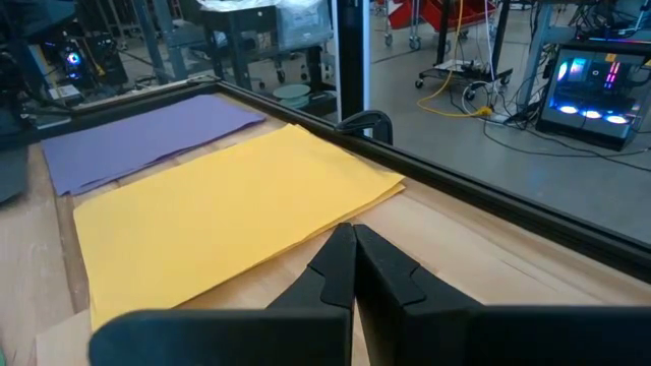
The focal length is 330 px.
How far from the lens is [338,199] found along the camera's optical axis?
1.148ft

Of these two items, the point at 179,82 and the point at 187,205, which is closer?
the point at 187,205

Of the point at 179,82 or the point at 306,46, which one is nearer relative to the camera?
the point at 179,82

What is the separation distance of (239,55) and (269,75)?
142.7cm

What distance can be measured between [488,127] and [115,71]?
3619 millimetres

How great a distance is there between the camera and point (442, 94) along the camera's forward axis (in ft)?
9.13

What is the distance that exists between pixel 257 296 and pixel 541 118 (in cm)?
246.5

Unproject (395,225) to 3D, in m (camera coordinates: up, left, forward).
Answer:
(-0.038, -0.066, 0.313)

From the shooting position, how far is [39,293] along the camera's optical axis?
0.899 feet

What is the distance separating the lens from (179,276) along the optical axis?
27.7 cm

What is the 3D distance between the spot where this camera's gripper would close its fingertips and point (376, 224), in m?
0.21

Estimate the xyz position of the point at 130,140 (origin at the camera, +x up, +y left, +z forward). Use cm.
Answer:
(7.1, 31.1, 52.8)

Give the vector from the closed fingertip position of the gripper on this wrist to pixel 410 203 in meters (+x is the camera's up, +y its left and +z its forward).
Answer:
(-0.001, -0.077, 0.229)

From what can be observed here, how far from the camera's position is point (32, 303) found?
0.27m

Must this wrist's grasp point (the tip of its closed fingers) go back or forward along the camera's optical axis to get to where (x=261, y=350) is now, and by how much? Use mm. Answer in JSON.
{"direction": "back", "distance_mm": 73}

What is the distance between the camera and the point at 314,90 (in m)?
2.63

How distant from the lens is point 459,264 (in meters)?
0.27

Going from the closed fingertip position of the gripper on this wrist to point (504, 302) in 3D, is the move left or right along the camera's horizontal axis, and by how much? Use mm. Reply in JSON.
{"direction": "right", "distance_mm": 118}

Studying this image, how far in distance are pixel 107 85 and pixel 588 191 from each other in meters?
4.16

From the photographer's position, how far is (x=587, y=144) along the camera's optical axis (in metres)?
1.96

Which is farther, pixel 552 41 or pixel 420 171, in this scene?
pixel 552 41

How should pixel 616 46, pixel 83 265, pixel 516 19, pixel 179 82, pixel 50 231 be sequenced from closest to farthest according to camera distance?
pixel 83 265 → pixel 50 231 → pixel 179 82 → pixel 616 46 → pixel 516 19

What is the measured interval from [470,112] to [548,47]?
655 mm

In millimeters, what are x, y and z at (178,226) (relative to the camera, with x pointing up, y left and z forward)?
(-42, 147, 333)

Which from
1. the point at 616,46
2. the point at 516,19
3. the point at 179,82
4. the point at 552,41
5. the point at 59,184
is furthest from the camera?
the point at 516,19

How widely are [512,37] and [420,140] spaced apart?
224.1 cm

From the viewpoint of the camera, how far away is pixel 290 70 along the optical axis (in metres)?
3.38
